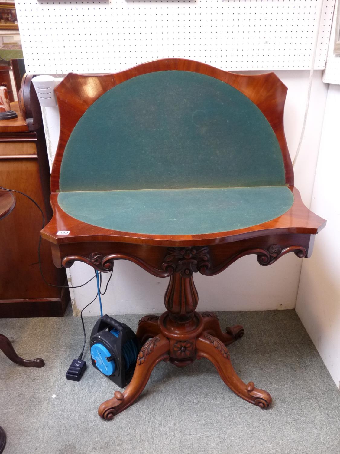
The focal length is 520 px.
In real life, the mahogany card table at [174, 195] is about 3.9 feet long.
The span of the blue cable drum at [105, 354] from edge to edge is 0.5 feet.
The estimated depth of the black and blue cable reel at [113, 348] from the camera is 6.1 feet.
Edge to edge, the mahogany card table at [174, 195] spans 2.7 feet.
